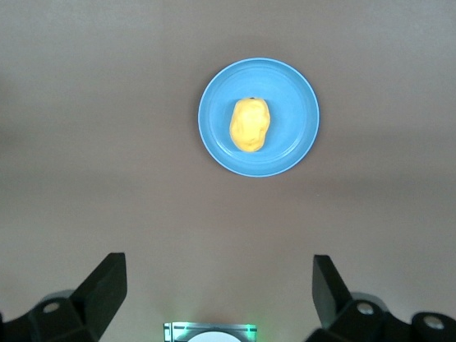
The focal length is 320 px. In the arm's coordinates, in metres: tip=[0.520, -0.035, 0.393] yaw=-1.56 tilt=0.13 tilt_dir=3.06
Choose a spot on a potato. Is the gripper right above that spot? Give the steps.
Potato: pixel (250, 124)
Going straight down, the gripper lands at: (237, 128)
Offset right in the picture ≈ 0.021 m
Offset up in the picture ≈ 0.006 m
Picture right, in the arm's axes = (cos(yaw), sin(yaw)) = (cos(-1.56), sin(-1.56)) = (0.011, -1.000)
Picture up, in the arm's axes = (-sin(yaw), cos(yaw)) = (1.000, 0.011)
Move = offset right * picture right + offset up * picture up = 0.021 * (0.011, -1.000) + 0.006 * (1.000, 0.011) = (0.006, -0.021) m
New position = tip + move = (0.520, -0.035) + (0.006, -0.021) = (0.526, -0.056) m
Distance to move = sqrt(0.006^2 + (-0.021)^2) = 0.022 m
Lined up (within 0.02 m)? 0.022 >= 0.02, so no
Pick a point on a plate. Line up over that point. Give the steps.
Plate: pixel (295, 124)
Going straight down, the gripper lands at: (237, 128)
Offset right in the picture ≈ 0.098 m
Offset up in the picture ≈ -0.002 m
Picture right, in the arm's axes = (cos(yaw), sin(yaw)) = (cos(-1.56), sin(-1.56)) = (0.011, -1.000)
Picture up, in the arm's axes = (-sin(yaw), cos(yaw)) = (1.000, 0.011)
Move = offset right * picture right + offset up * picture up = 0.098 * (0.011, -1.000) + (-0.002) * (1.000, 0.011) = (-0.001, -0.098) m
New position = tip + move = (0.520, -0.035) + (-0.001, -0.098) = (0.519, -0.133) m
Distance to move = sqrt((-0.001)^2 + (-0.098)^2) = 0.098 m
Lined up before moving (within 0.02 m)? 0.098 >= 0.02, so no
